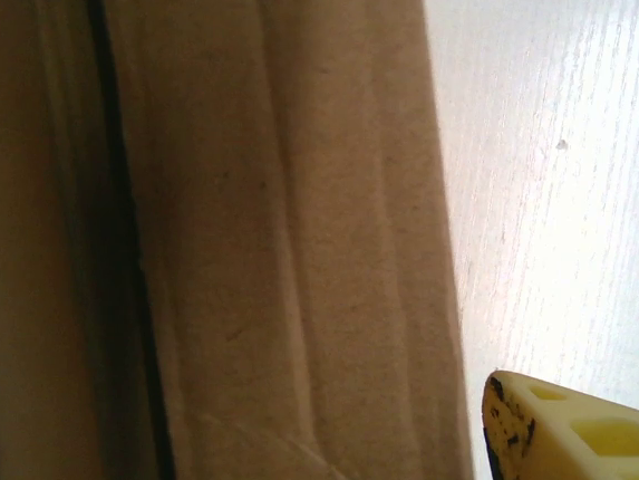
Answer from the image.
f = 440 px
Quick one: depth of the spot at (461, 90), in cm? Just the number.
14.7

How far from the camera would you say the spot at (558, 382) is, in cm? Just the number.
16.1

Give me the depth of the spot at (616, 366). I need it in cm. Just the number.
16.1

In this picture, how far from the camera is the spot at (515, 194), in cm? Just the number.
15.0

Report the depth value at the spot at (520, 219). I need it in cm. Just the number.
15.2

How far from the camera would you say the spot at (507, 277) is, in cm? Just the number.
15.5

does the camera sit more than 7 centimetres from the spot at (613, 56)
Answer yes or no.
Yes.

